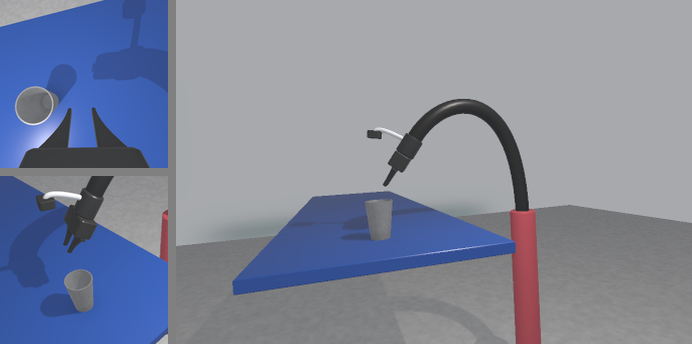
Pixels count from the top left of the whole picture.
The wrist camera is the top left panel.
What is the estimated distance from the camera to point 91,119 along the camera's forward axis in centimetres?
28.0

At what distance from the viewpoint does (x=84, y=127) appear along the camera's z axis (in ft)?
0.902

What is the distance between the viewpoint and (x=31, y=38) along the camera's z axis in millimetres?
299

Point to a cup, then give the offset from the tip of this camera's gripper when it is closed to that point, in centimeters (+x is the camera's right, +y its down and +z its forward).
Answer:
[35, 105], offset (-12.9, 1.6, 9.1)

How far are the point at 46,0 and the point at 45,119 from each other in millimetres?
1655

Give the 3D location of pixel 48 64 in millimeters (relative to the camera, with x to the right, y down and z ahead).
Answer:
(-124, -67, 292)

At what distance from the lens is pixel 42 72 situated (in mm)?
287

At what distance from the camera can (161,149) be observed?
285 mm

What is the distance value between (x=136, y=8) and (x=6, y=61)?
1.687 feet

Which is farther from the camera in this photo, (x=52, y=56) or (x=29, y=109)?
(x=52, y=56)

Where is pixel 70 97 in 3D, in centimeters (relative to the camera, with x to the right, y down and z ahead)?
(-4.6, 4.4, 28.3)

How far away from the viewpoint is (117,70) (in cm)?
30.8

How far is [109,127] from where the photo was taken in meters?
0.281

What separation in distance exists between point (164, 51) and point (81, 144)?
427 mm

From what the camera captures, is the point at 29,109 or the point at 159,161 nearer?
the point at 29,109

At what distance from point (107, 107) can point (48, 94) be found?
0.199 m

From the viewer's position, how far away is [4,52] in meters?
0.285
